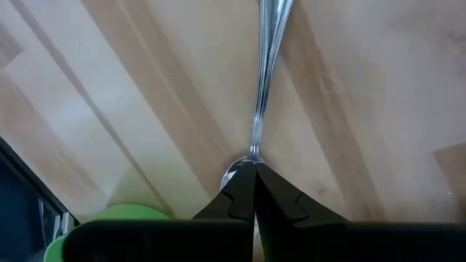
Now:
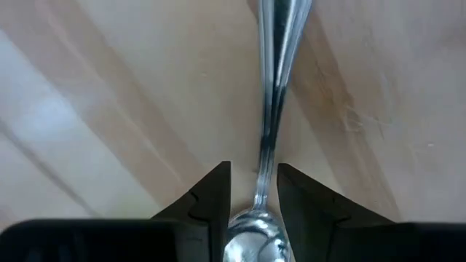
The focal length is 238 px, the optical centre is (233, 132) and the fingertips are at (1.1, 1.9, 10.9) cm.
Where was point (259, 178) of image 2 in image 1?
[254, 130]
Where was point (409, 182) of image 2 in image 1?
[371, 136]
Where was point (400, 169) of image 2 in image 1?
[364, 125]
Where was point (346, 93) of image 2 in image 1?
[323, 62]
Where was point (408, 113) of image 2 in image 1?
[369, 80]
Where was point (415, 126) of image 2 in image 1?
[375, 91]
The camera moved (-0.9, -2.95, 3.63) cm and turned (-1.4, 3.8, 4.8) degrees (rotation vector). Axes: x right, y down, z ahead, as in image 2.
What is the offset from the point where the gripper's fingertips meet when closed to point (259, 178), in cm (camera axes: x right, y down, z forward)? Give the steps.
Same point in image 1: (254, 130)
Lens distortion: small
With the camera's turn undone = (254, 130) rotated by (1.4, -3.8, -4.8) degrees = (238, 123)
Disparity in y = 123 - 178 = -55 px
Pixels from centre = 123 - 132 = -9 px
Depth = (focal length * move down - pixels from centre * move ahead) / disparity = (238 * (-2.95) - (-9) * 3.63) / (-55) = (-702.1 - (-32.67)) / (-55) = -669.43 / (-55) = 12.2 cm
Right of the camera = (x - centre x) * depth / focal length = (259 - 233) * 12.2 / 238 = 1.3 cm
Down from the camera = (y - centre y) * depth / focal length = (178 - 132) * 12.2 / 238 = 2.4 cm
From the fingertips = (right, down, depth) - fingertips = (1.3, 2.4, 12.2) - (1.1, 1.9, 10.9) = (0.2, 0.5, 1.3) cm
Would the fingertips close on that exact spot? maybe
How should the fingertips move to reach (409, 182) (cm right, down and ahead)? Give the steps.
Same point in image 1: (371, 136)
Lens distortion: small
With the camera's turn undone = (371, 136) rotated by (1.4, -3.8, -4.8) degrees = (350, 120)
Disparity in y = 120 - 182 = -62 px
Pixels from centre = 120 - 132 = -12 px
Depth = (focal length * move down - pixels from centre * move ahead) / disparity = (238 * (-2.95) - (-12) * 3.63) / (-62) = (-702.1 - (-43.56)) / (-62) = -658.54 / (-62) = 10.6 cm
Right of the camera ≈ 8.0 cm
Down from the camera ≈ 2.3 cm
From the fingertips = (right, down, depth) - fingertips = (8.0, 2.3, 10.6) - (1.1, 1.9, 10.9) = (6.9, 0.4, -0.3) cm
Would the fingertips close on that exact spot? no
